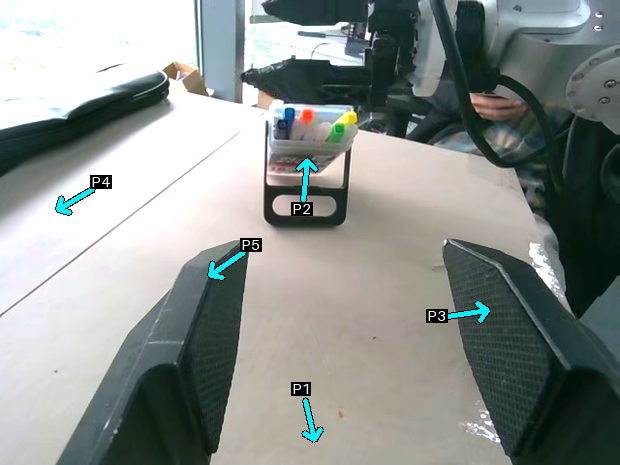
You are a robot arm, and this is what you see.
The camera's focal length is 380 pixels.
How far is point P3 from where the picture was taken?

Point P3 has a depth from the camera of 7.8 cm.

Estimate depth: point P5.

From the viewpoint of this photo, point P5 is 7.5 cm away.

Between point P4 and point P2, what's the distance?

The vector from point P4 to point P2 has a length of 21.8 cm.

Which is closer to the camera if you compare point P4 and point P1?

Out of point P4 and point P1, closest to the camera is point P1.

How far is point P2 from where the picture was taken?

In camera coordinates, point P2 has a depth of 31.4 cm.

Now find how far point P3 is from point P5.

The direct distance between point P5 and point P3 works out to 5.6 cm.

